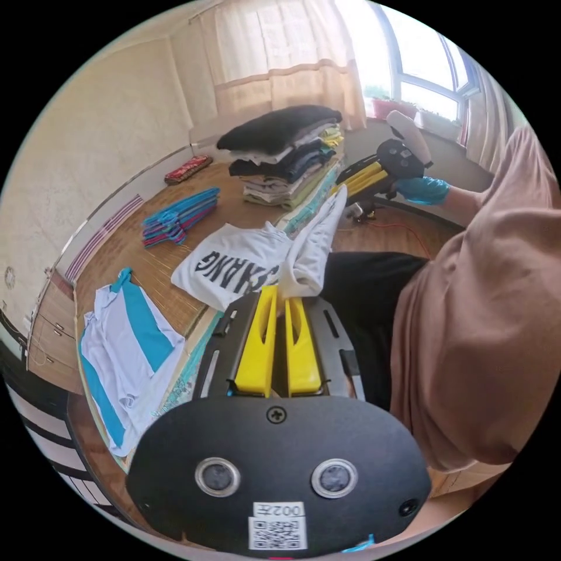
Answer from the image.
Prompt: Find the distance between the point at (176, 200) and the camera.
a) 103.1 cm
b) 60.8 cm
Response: a

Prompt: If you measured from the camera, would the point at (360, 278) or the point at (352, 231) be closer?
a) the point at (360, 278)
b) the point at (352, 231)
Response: a

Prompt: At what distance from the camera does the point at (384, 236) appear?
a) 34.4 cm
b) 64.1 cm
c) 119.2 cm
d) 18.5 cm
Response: c

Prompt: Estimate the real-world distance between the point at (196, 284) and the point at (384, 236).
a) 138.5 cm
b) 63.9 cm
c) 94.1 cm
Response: a

